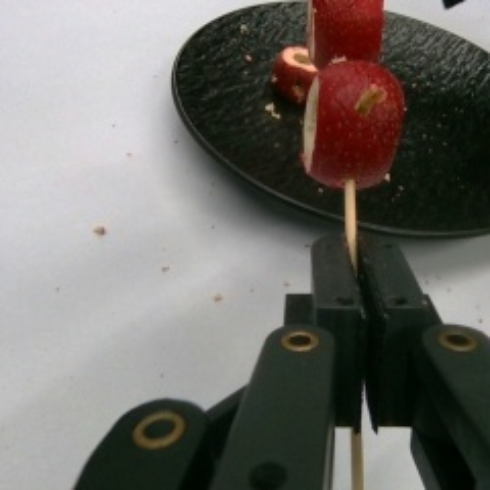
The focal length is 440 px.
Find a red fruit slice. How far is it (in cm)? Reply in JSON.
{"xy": [354, 111], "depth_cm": 8.8}
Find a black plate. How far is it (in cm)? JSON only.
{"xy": [480, 168], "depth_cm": 22.2}
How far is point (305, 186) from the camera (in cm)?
18.4
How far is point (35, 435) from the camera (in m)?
0.12
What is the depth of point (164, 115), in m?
0.23
